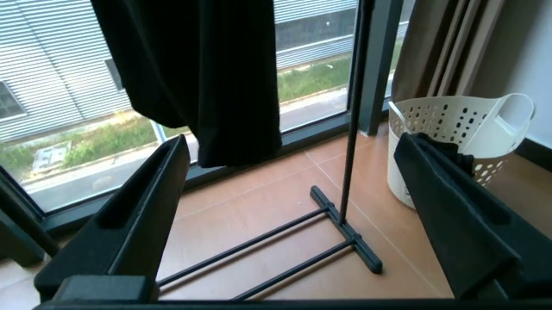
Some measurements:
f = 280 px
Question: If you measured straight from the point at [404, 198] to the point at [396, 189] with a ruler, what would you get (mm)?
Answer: They're about 27 millimetres apart.

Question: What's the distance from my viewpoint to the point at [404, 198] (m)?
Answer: 0.645 metres from the camera.

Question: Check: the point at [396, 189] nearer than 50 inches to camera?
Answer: yes

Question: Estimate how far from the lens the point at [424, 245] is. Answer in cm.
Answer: Its depth is about 56.0 centimetres.

